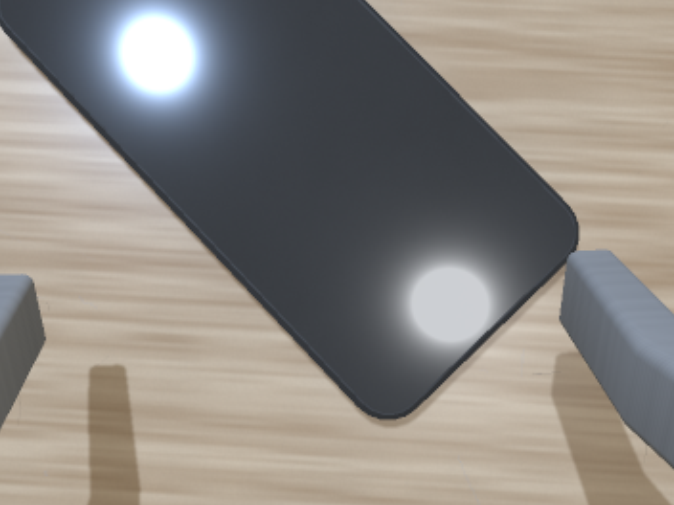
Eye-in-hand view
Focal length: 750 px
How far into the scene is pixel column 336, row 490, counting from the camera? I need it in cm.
19.1 centimeters
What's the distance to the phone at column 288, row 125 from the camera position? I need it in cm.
18.6 centimeters
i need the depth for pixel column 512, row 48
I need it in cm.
20.0 centimeters
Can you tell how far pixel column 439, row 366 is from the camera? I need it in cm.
18.6 centimeters
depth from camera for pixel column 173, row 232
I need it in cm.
19.0 centimeters
